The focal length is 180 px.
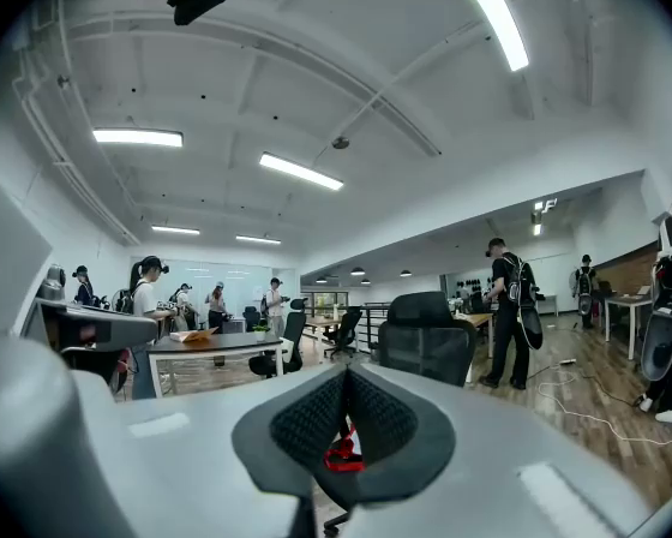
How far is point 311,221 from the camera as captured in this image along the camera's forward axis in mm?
5677

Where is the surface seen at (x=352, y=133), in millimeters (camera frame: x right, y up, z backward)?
(229, 2117, -2466)

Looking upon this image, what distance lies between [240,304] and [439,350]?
5.74m

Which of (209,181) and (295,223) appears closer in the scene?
(209,181)

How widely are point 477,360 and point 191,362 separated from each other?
17.154ft

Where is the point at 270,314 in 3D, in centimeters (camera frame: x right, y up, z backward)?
(-155.9, -106.0, -411.9)

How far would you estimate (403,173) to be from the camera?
124.32 inches

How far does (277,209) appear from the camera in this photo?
4860mm

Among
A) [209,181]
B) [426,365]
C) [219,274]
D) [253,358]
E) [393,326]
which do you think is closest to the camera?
[426,365]

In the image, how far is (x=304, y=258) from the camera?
662.5 cm

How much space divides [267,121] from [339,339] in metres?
3.90

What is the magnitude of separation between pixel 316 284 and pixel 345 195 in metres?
3.30

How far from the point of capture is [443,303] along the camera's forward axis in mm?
725

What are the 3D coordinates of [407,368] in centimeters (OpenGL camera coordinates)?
(35.3, -49.5, -79.3)

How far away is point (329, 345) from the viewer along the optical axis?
15.223ft

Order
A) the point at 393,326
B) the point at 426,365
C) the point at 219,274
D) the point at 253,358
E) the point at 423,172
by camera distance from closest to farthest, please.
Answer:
1. the point at 426,365
2. the point at 393,326
3. the point at 253,358
4. the point at 423,172
5. the point at 219,274

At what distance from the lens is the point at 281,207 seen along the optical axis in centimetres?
472.6

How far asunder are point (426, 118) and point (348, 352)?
175.18 inches

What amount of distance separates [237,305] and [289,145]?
462.1cm

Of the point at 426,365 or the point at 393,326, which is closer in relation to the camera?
the point at 426,365

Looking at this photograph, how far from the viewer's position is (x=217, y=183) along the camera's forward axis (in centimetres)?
346.5

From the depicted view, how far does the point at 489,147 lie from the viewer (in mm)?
1846

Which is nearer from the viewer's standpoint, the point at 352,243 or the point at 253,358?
the point at 253,358
